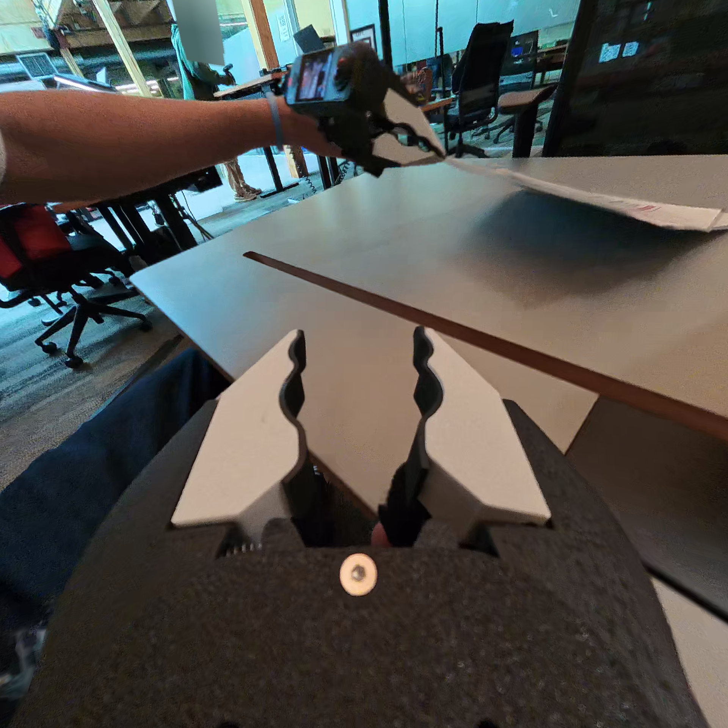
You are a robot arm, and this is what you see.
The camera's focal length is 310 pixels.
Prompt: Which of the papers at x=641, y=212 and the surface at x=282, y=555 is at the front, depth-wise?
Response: The surface at x=282, y=555

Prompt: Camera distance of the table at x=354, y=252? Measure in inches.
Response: Approximately 17.8 inches

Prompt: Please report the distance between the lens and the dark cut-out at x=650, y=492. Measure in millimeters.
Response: Approximately 161 millimeters

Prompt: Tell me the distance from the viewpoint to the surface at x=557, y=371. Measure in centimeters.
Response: Approximately 23.0 centimeters

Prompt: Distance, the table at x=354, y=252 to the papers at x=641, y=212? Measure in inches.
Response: Approximately 12.9 inches

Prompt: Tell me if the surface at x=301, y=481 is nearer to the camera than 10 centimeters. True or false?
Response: True

